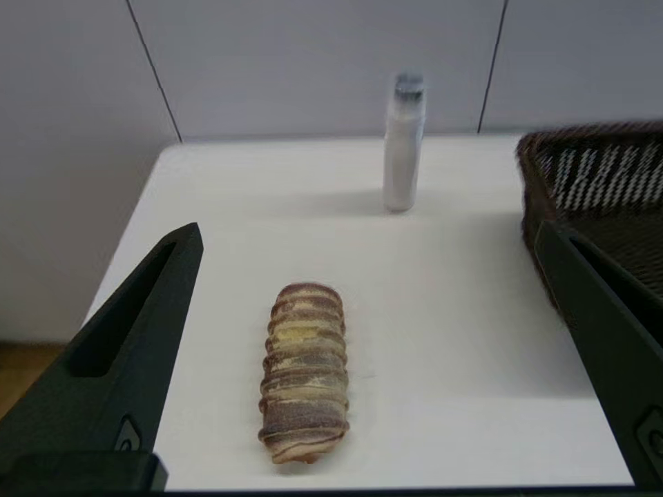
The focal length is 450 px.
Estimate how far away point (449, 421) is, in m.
0.352
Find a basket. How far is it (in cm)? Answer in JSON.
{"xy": [658, 187], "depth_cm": 45.4}
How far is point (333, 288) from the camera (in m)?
0.442
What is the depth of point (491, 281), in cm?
43.7
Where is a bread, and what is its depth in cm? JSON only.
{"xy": [302, 404], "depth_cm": 32.5}
